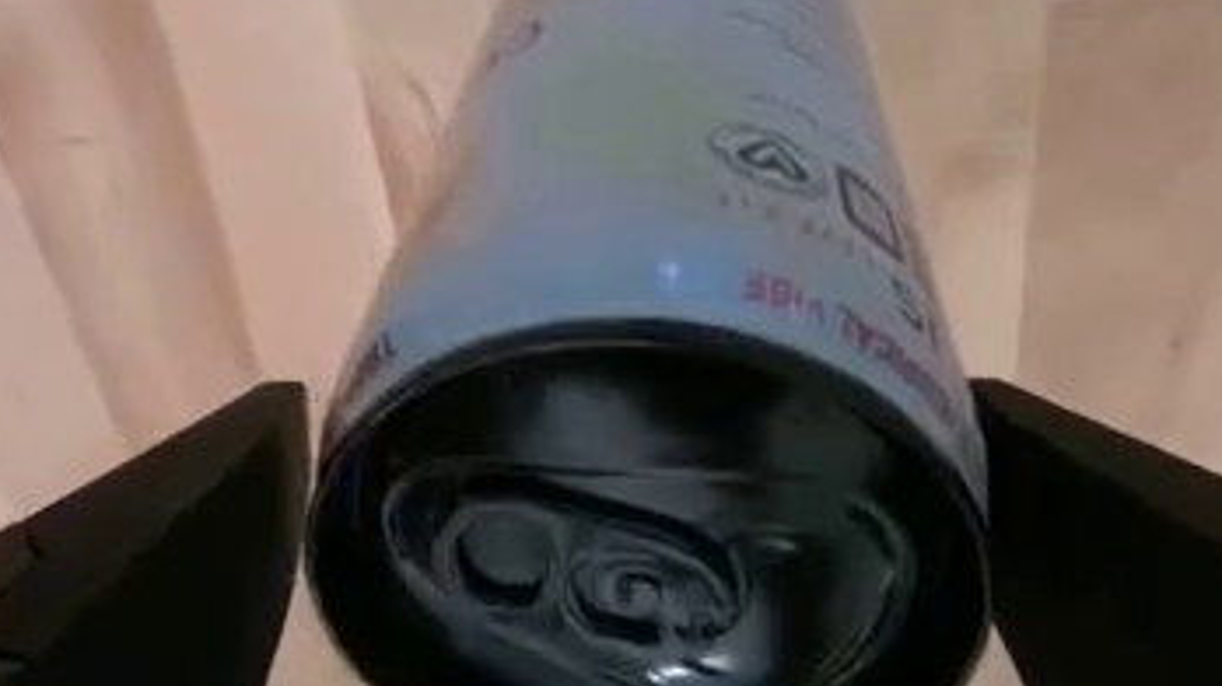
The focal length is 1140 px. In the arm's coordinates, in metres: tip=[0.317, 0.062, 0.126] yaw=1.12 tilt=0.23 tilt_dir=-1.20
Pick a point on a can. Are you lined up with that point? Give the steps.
Can: pixel (646, 505)
Spot straight below the gripper: (640, 420)
Offset right in the image ≈ 0.002 m
Offset up in the image ≈ 0.007 m (as if seen from straight overhead; perspective puts the point's pixel below the landing spot)
Image right, in the arm's axes = (cos(yaw), sin(yaw)) = (cos(1.12), sin(1.12)) = (0.436, 0.900)
Image up, in the arm's axes = (-sin(yaw), cos(yaw)) = (-0.900, 0.436)
Move = offset right × image right + offset up × image up = 0.002 × (0.436, 0.900) + 0.007 × (-0.900, 0.436) = (-0.005, 0.005) m
New position = tip + move = (0.317, 0.062) + (-0.005, 0.005) = (0.312, 0.067) m
Length of the move = √((-0.005)² + 0.005²) = 0.007 m
Lined up (within 0.02 m)? 0.007 < 0.02, so yes
